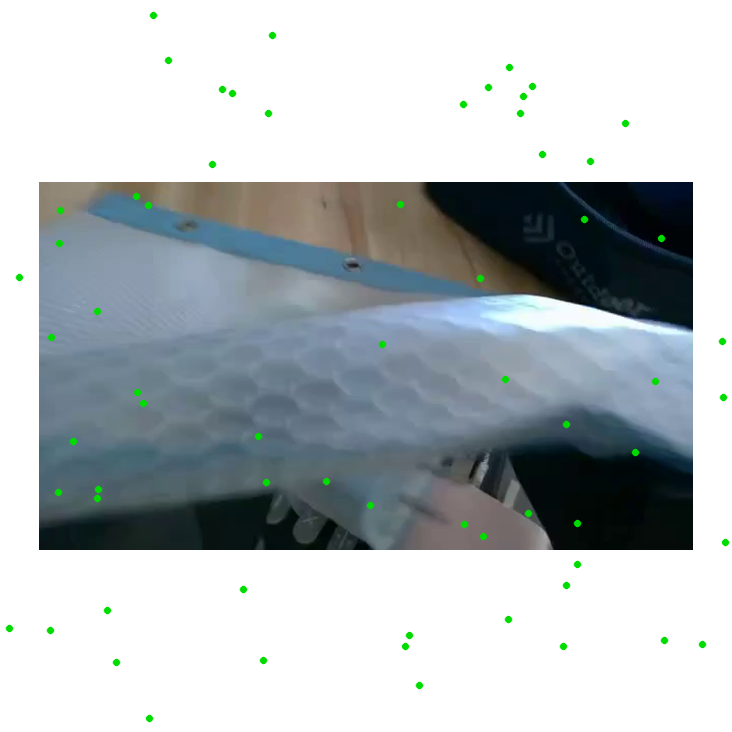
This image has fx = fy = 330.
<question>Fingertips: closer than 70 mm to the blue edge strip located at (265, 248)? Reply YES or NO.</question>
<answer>NO.</answer>
